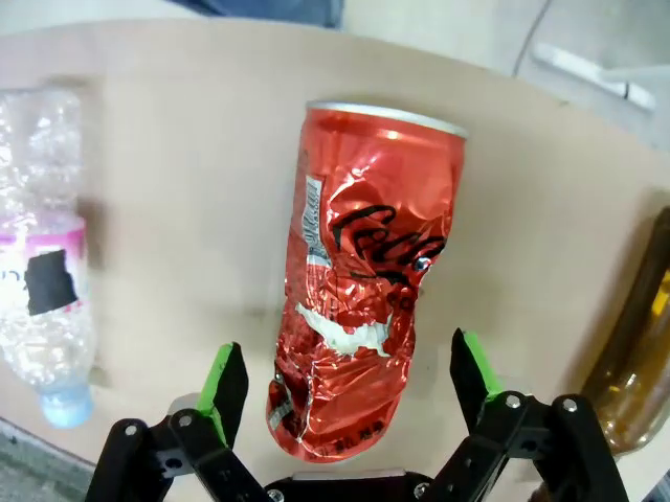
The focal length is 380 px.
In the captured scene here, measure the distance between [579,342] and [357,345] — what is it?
127 millimetres

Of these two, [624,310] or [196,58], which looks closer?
[196,58]

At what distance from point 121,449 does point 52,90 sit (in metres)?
0.161

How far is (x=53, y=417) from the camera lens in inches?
6.05

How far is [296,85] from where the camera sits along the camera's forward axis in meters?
0.132

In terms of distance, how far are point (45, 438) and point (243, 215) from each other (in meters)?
0.268

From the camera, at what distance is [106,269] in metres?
0.163

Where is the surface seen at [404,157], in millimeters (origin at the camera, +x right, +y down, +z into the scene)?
(18, -27, 96)

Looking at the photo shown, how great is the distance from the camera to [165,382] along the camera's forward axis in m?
0.184

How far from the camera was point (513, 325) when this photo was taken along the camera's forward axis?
6.29 inches

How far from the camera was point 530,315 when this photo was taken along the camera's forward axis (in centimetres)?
15.7

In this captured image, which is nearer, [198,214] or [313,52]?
[313,52]

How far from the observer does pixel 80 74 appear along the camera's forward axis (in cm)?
13.1

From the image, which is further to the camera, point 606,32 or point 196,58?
point 606,32

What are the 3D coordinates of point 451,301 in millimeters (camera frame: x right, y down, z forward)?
(50, 18, 157)

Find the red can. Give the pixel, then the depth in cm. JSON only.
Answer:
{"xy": [366, 282], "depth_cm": 10.7}

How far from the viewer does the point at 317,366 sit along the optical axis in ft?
0.370

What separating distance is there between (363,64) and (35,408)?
12.30 inches
